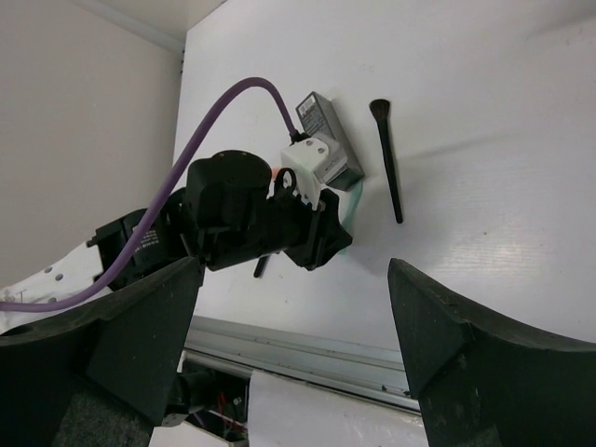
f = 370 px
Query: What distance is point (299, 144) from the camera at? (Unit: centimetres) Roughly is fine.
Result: ~38 cm
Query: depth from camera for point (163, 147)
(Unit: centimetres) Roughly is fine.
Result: ~93 cm
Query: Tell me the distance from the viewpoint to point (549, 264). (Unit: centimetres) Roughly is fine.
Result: ~35 cm
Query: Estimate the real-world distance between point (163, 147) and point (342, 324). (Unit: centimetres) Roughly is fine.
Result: ~69 cm
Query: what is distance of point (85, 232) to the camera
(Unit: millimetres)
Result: ~785 mm
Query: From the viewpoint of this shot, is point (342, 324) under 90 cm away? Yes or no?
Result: yes
